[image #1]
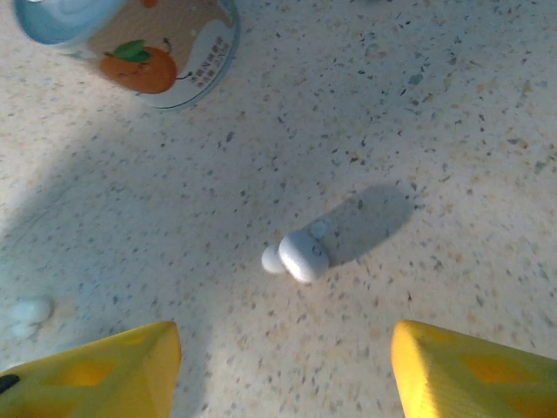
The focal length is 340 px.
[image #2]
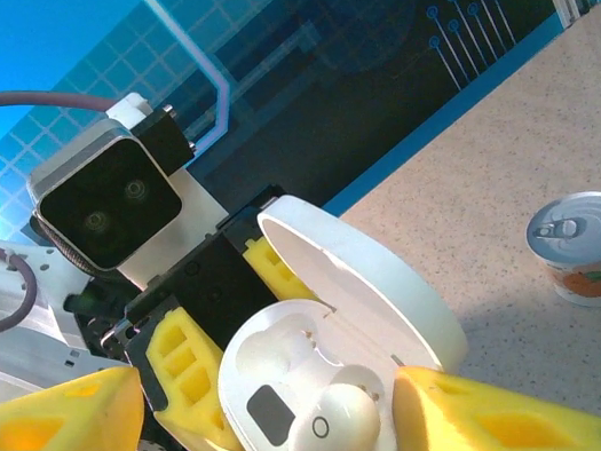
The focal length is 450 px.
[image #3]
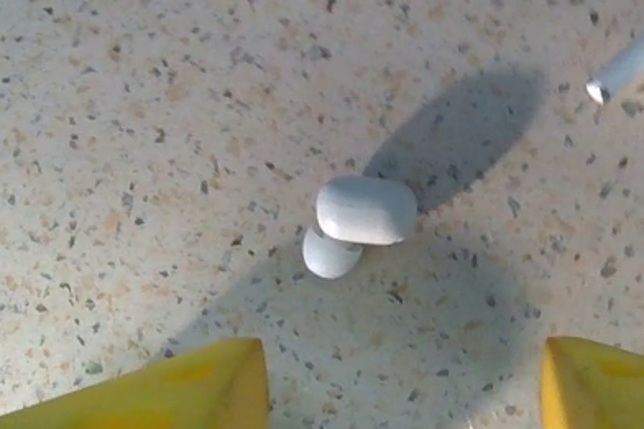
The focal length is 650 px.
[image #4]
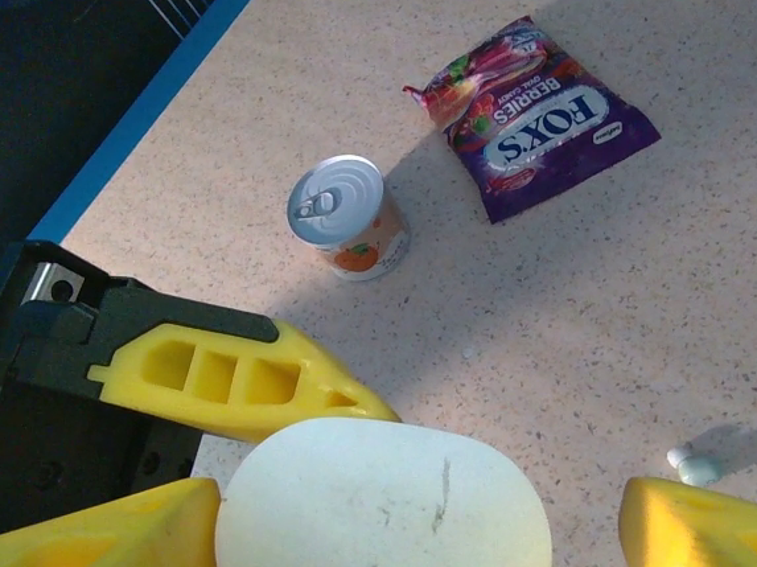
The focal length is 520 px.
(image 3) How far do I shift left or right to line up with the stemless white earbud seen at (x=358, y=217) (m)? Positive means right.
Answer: -0.009
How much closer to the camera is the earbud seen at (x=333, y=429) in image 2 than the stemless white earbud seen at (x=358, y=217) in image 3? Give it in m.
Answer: 0.046
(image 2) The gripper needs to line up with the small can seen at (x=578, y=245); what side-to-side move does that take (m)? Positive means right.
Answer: 0.243
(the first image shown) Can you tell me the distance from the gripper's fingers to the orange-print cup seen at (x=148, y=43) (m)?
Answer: 0.123
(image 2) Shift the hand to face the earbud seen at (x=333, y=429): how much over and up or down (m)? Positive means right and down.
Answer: (0.014, 0.008)
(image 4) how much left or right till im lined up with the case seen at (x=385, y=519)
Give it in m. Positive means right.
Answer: -0.006
